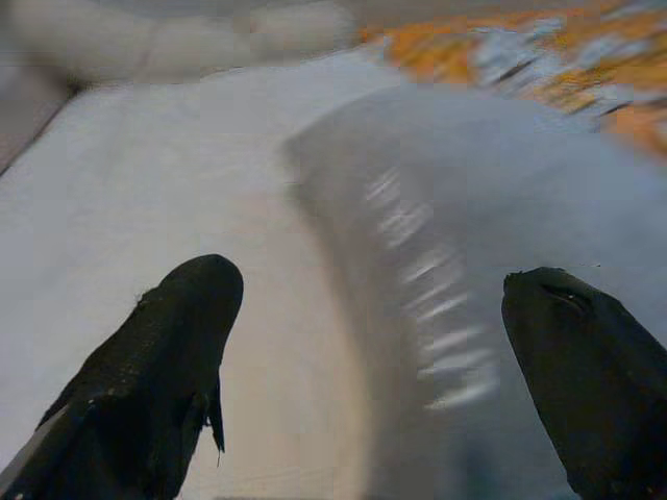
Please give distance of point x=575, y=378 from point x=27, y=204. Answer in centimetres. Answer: 64.4
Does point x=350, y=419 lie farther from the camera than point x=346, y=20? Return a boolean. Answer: false
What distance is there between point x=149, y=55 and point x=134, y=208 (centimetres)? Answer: 57.4
